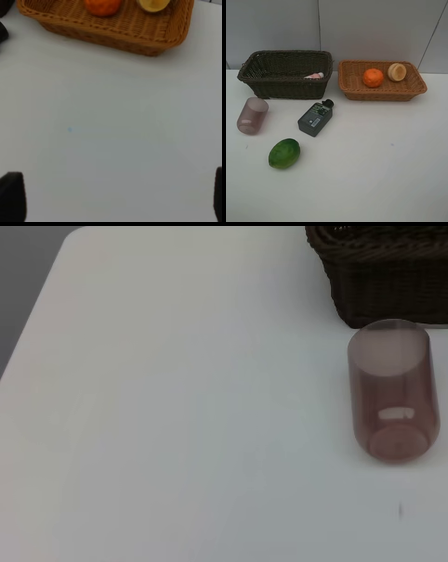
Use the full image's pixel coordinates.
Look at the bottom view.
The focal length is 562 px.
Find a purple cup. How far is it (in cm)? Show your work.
Location: (391, 390)
Edge pixels: (386, 319), (399, 463)
Span in the image = √((399 − 386)² + (463 − 319)²) = 145 px
True span ≈ 11.1 cm
Distance = focal length × true span / span in the image = 562 × 11.1 / 145 = 43.0 cm
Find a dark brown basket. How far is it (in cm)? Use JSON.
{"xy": [447, 284], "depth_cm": 45.7}
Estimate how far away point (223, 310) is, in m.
0.539
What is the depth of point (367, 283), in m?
0.457
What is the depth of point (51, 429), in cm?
45.2
